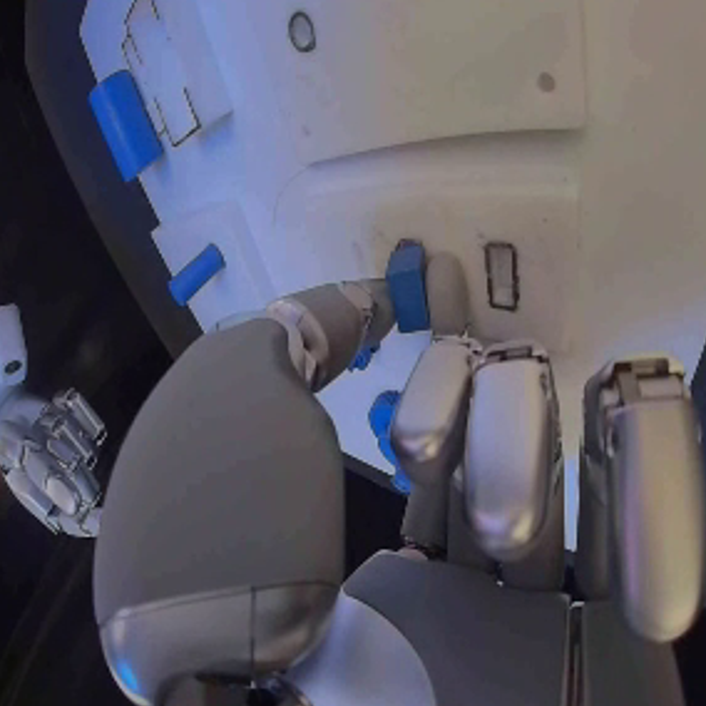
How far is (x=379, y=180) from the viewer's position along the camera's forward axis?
4.90 inches

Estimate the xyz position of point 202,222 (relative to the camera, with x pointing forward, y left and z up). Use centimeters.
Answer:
(20.6, 9.9, 6.7)

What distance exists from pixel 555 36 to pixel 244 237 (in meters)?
0.175

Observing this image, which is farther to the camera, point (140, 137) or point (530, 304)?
point (140, 137)

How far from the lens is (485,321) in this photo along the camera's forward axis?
12.8 cm

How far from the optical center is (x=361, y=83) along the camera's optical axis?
0.100 metres

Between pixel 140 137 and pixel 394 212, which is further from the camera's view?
pixel 140 137

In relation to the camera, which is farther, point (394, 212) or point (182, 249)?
point (182, 249)

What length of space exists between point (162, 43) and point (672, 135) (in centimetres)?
20.7

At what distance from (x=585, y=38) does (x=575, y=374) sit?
103mm

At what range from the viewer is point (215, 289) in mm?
249

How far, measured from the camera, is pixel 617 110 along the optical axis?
0.065 metres

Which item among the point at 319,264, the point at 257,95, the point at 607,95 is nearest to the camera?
the point at 607,95

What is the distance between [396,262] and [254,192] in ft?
0.310

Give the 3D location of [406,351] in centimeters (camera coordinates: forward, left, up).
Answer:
(18.3, -2.9, 0.1)

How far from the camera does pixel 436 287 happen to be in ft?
0.398

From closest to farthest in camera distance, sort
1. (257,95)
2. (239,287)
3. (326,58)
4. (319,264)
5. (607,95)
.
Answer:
(607,95)
(326,58)
(257,95)
(319,264)
(239,287)

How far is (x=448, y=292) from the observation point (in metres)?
0.120

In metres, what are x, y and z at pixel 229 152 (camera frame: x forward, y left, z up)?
(0.166, 0.067, 0.085)

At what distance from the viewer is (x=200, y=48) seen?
0.128 metres

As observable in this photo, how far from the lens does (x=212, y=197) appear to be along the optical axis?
0.649ft

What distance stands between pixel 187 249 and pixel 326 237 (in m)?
0.141

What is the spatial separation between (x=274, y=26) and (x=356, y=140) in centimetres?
4.9
